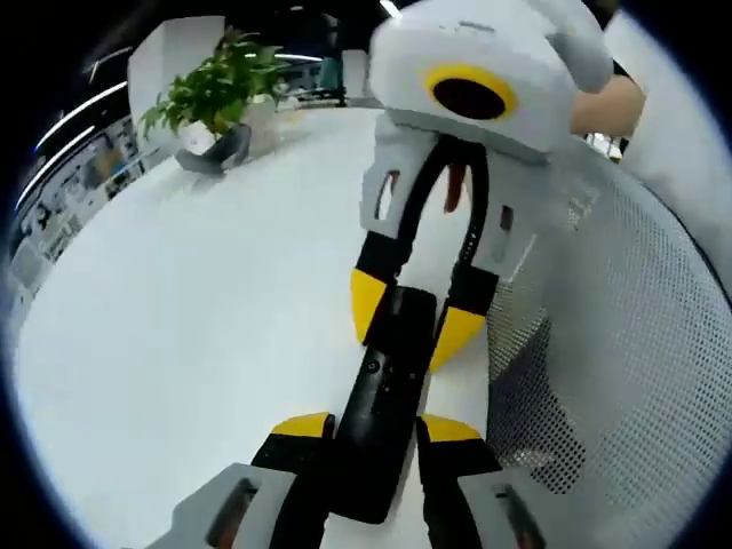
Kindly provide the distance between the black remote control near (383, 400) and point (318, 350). 6 cm
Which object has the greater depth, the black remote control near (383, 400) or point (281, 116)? Point (281, 116)
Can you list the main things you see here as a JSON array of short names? ["robot grippers", "black elongated object", "white table", "green potted plant", "mesh container"]
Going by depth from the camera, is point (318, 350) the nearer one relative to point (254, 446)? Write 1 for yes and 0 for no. 0
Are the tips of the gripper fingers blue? No, the fingertips are yellow.
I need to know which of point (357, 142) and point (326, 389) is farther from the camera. Point (357, 142)
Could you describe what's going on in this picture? Two grippers with yellow-tipped fingers are at either end of a long black object above a white surface. A leafy plant stands toward the back, and a pale mesh container is on the right. Behind the table is a room with bright strip lights.
